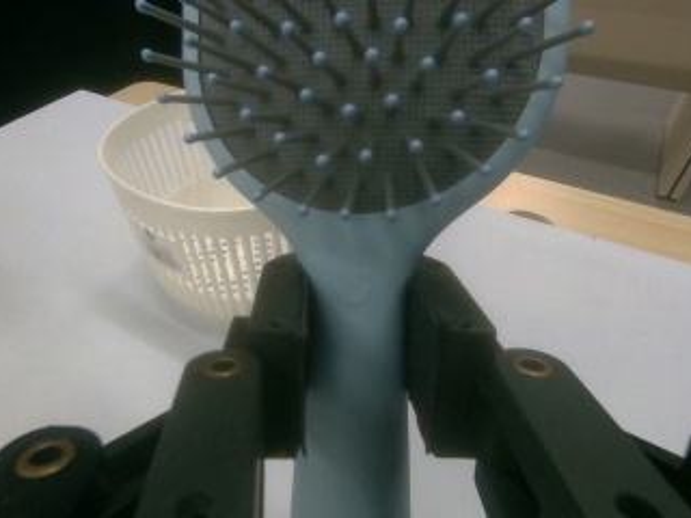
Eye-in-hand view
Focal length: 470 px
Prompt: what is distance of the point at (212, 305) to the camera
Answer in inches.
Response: 11.6 inches

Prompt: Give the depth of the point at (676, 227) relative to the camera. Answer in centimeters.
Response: 42.7 centimeters

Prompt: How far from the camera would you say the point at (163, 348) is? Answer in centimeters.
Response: 29.3 centimeters

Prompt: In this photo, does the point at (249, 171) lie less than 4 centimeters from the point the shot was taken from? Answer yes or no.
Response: No

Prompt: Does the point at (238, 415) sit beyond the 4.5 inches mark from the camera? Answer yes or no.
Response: No

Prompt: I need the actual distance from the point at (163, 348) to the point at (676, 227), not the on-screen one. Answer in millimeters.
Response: 434 millimeters

